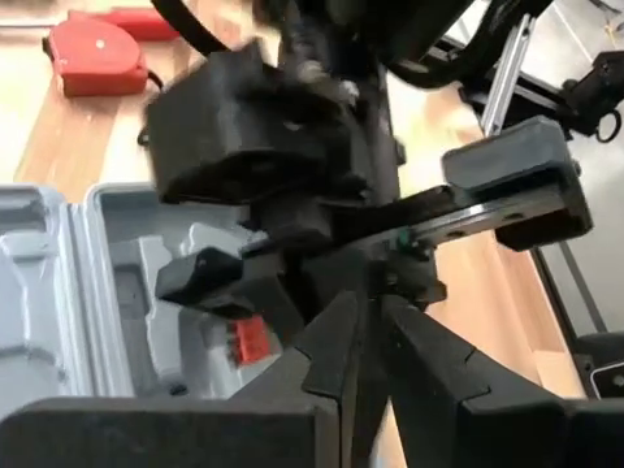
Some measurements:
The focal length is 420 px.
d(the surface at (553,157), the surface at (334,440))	9.9 cm.
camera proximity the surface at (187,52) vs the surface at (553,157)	The surface at (553,157).
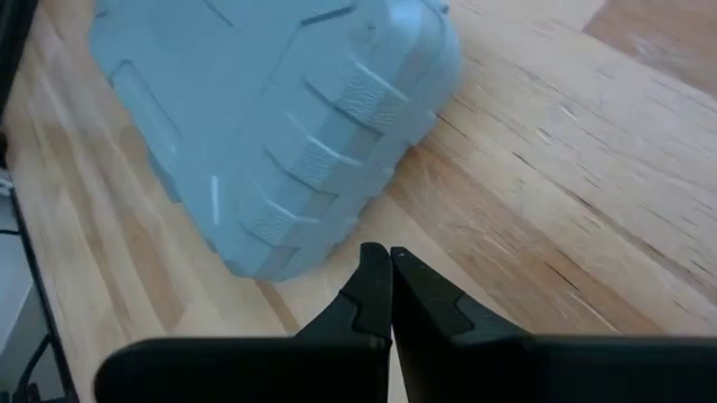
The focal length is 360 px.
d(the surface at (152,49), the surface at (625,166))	19.0 cm.
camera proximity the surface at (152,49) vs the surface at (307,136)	The surface at (307,136).
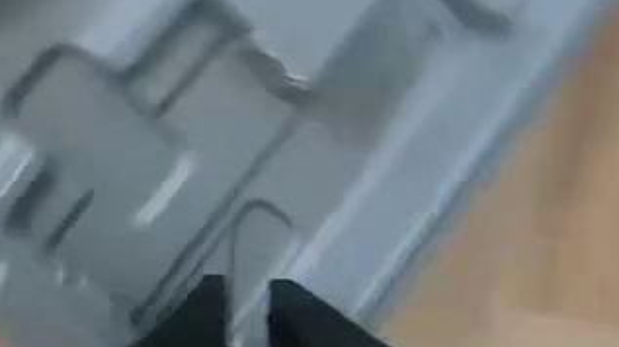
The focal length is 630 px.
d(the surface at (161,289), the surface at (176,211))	1.5 cm.
